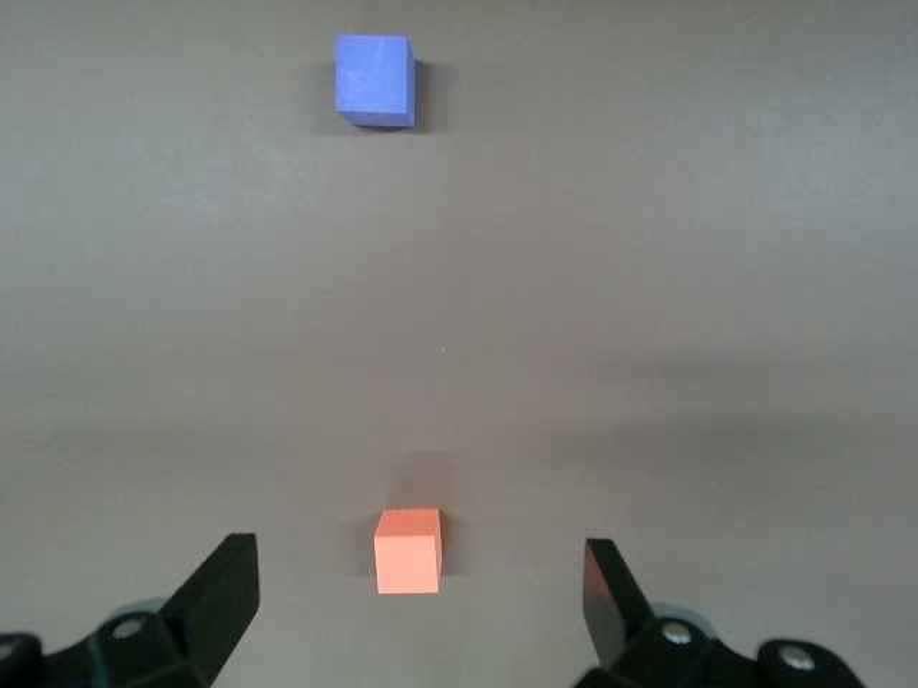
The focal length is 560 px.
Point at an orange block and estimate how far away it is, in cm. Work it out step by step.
Location: (406, 541)
Edges: (408, 509), (408, 592)
Size in the image = 592 − 509 = 83 px
Physical size ≈ 8.2 cm
Depth = focal length × physical size / size in the image = 560 × 8.2 / 83 = 55.3 cm
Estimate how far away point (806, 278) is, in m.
0.548
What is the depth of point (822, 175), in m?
0.529
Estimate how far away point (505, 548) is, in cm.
61.1
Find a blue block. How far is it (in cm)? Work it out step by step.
Location: (375, 65)
Edges: (336, 80), (413, 80)
Size in the image = 413 − 336 = 77 px
Physical size ≈ 6.5 cm
Depth = focal length × physical size / size in the image = 560 × 6.5 / 77 = 47.3 cm
